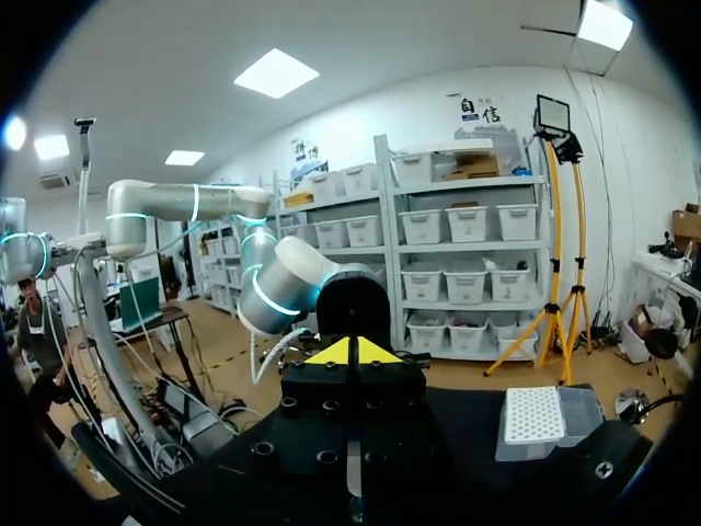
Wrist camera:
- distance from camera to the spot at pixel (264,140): 2.92 metres
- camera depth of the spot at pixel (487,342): 1.52 metres
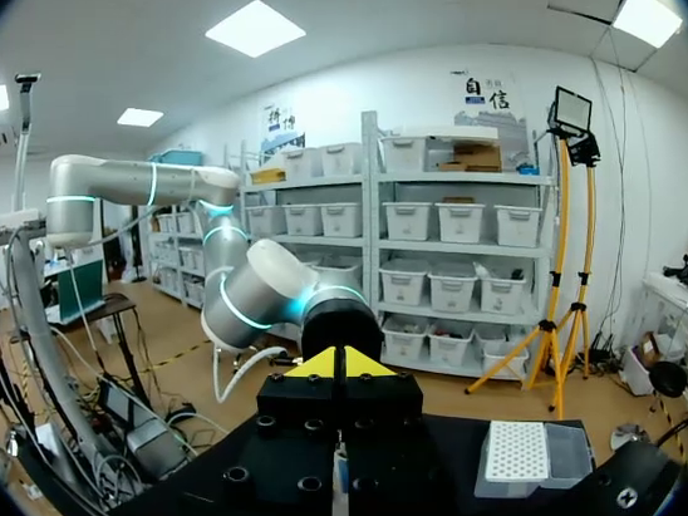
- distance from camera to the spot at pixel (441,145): 1.60 metres
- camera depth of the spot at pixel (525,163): 1.26 metres
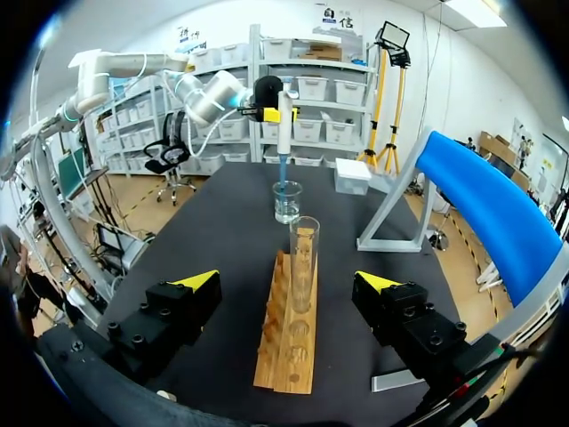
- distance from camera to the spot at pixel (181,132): 1.77 metres
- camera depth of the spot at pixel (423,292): 0.06 metres
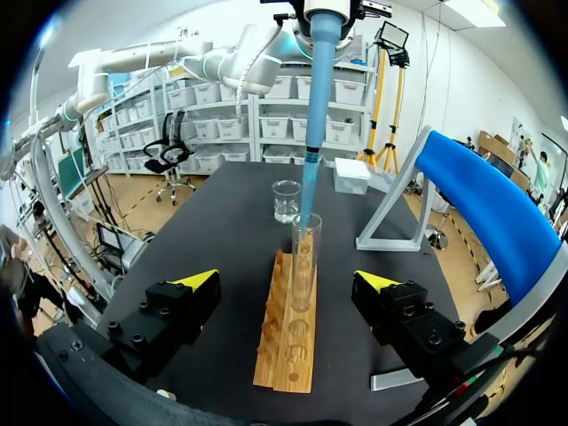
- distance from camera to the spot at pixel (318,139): 0.10 metres
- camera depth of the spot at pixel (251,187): 0.58 metres
